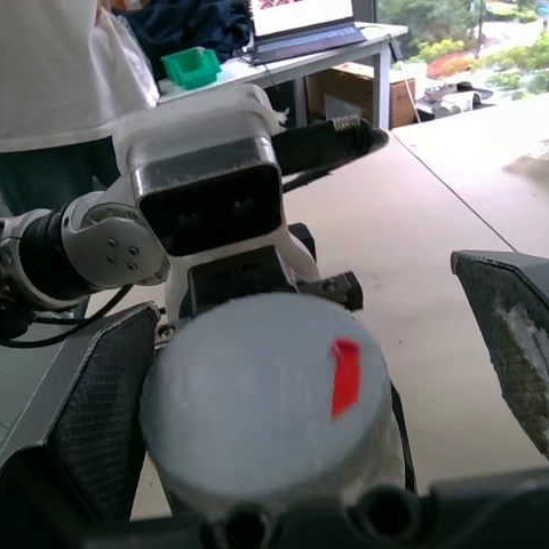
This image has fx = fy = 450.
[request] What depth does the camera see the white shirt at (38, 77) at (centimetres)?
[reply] About 90.6cm.
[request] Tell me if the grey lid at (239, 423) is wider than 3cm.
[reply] Yes
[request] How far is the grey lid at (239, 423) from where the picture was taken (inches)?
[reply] Approximately 3.1in.
